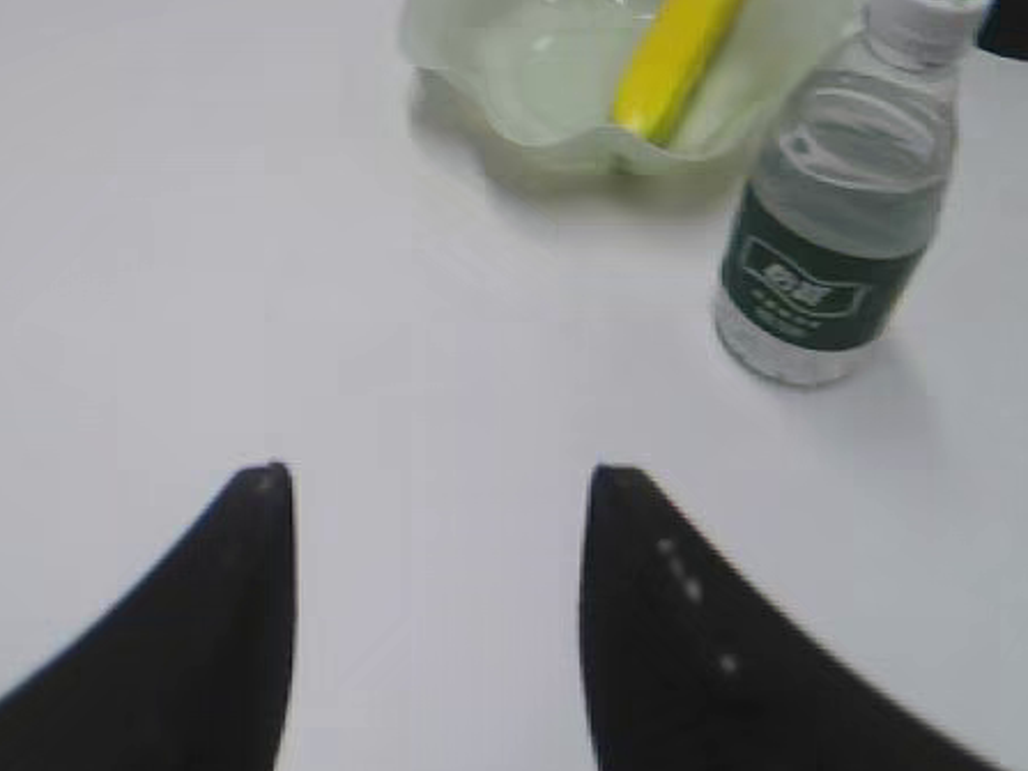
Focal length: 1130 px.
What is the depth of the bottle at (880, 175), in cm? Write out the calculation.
Physical span ≈ 5.7 cm
Edges: (779, 125), (939, 205)
Apparent span = √((939 - 779)² + (205 - 125)²) = 179 px
Depth = focal length · physical span / apparent span = 1130 · 5.7 / 179 = 36.0 cm
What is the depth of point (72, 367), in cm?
43.6
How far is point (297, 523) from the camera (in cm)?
39.3
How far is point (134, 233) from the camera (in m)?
0.485
